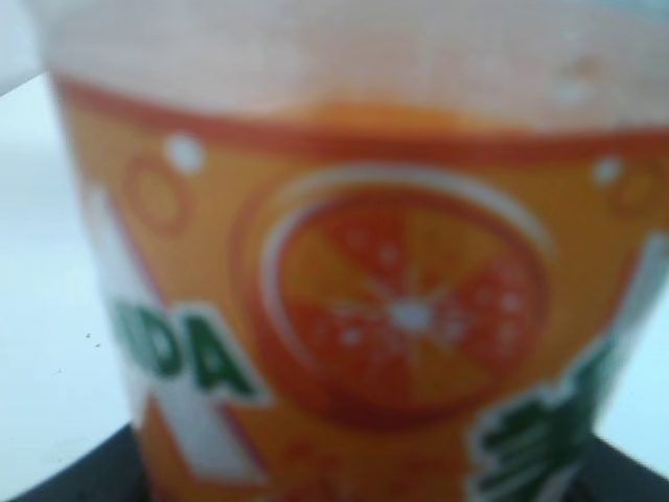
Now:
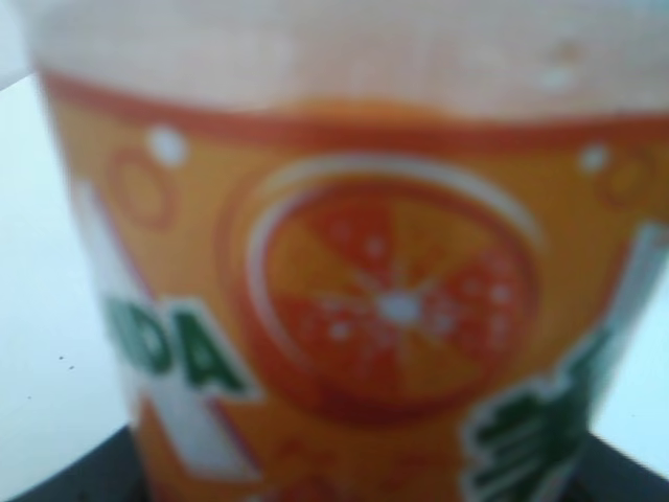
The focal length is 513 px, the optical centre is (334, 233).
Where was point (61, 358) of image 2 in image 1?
[87, 336]
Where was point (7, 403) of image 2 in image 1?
[41, 375]
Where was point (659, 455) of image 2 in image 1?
[655, 426]
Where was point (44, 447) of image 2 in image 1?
[77, 414]
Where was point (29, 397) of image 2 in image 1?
[61, 370]
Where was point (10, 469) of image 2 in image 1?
[46, 433]
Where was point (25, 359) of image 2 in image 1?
[56, 335]
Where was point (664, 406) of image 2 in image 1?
[660, 382]
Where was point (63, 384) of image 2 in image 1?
[92, 358]
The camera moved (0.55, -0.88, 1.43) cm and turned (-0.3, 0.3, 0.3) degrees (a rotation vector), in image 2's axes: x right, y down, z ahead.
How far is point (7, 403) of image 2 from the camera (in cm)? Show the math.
In image 1: (41, 375)
Lens distortion: small
Without the rotation = (41, 375) rotated by (0.3, -0.3, -0.3) degrees = (39, 374)
Parallax in x = 39 - 7 = 32 px
Pixels from centre = 39 - 334 = -295 px
Depth = (focal length * move right - pixels from centre * move ahead) / parallax = (513 * 0.55 - (-295) * 1.43) / 32 = (282.15 - (-421.85)) / 32 = 704 / 32 = 22.0 cm
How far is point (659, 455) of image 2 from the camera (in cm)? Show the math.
In image 1: (655, 426)
Lens distortion: small
Without the rotation = (655, 426) rotated by (0.3, -0.3, -0.3) degrees = (652, 421)
Parallax in y = 421 - 455 = -34 px
Pixels from centre = 421 - 233 = 188 px
Depth = (focal length * move down - pixels from centre * move ahead) / parallax = (513 * (-0.88) - 188 * 1.43) / (-34) = (-451.44 - 268.84) / (-34) = -720.28 / (-34) = 21.2 cm
